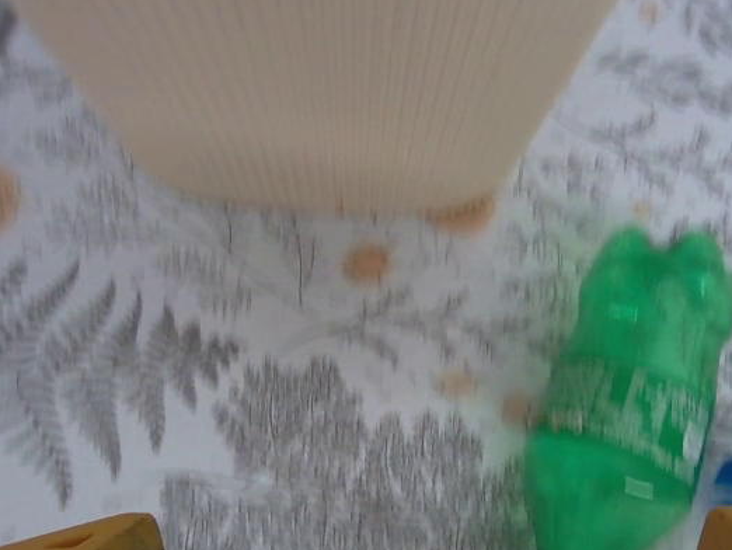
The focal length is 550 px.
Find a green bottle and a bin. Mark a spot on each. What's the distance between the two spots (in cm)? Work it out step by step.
Green bottle: at (628, 418), depth ≈ 18.2 cm
Bin: at (328, 94), depth ≈ 17.5 cm
Offset across the image ≈ 14.3 cm
Depth offset = 18.2 − 17.5 = 0.7 cm
Distance = √(offset across the image² + depth offset²) = √(14.3² + 0.7²) = 14.3 cm
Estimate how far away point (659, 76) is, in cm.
30.8
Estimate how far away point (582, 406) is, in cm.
19.1
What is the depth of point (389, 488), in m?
0.225
